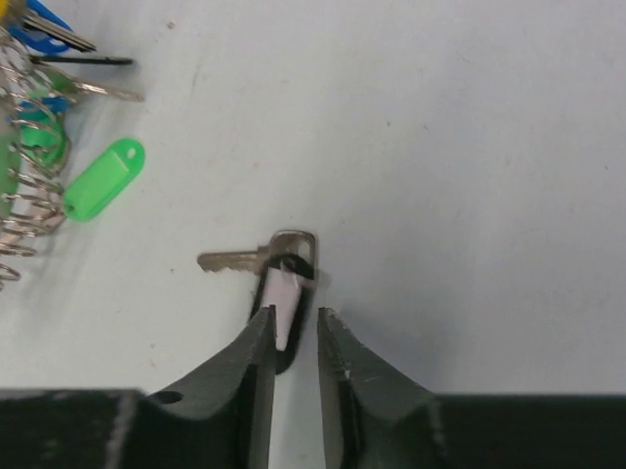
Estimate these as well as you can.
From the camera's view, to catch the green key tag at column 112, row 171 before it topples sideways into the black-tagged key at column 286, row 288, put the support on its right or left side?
right

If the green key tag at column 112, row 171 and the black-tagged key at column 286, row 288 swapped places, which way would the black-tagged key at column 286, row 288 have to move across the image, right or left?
left

